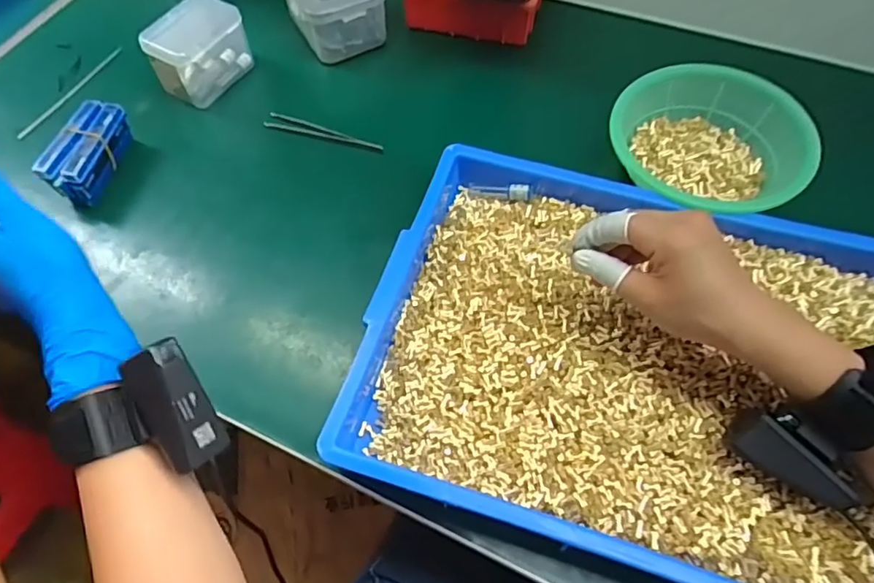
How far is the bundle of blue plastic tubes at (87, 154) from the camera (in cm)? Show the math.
Opposite edges: (123, 108), (57, 191)
Real span across the view ≈ 10.2 cm
Span in the image = √((123 - 57)² + (191 - 108)²) = 106 px
Focal length ≈ 570 px
Depth = focal length · real span / span in the image = 570 · 10.2 / 106 = 54.8 cm
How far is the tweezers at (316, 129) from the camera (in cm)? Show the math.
Opposite edges: (266, 121), (383, 146)
Real span across the view ≈ 12.1 cm
Span in the image = √((383 - 266)² + (146 - 121)²) = 120 px
Depth = focal length · real span / span in the image = 570 · 12.1 / 120 = 57.5 cm
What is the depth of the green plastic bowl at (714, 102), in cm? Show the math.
Opposite edges: (609, 136), (820, 136)
Real span across the view ≈ 18.7 cm
Span in the image = 820 - 609 = 211 px
Depth = focal length · real span / span in the image = 570 · 18.7 / 211 = 50.5 cm
